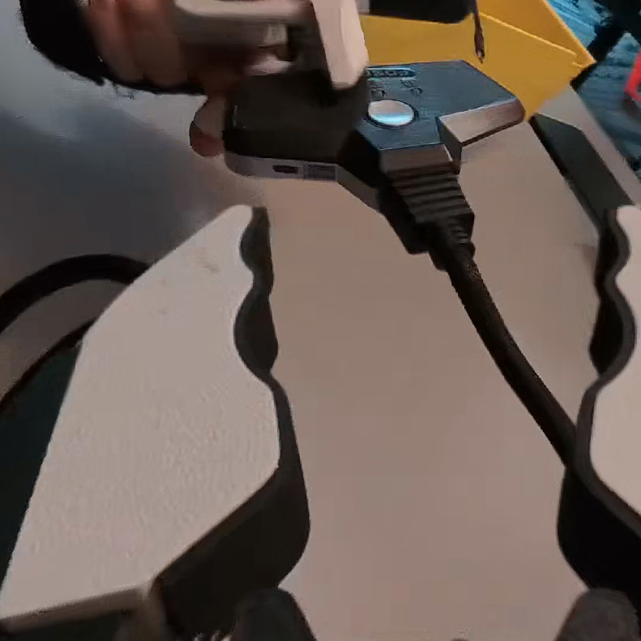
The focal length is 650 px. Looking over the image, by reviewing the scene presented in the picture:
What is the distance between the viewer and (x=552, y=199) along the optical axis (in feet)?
1.968

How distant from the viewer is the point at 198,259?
0.368 feet

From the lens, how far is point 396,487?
32.7 cm

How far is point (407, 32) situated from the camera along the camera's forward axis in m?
0.499
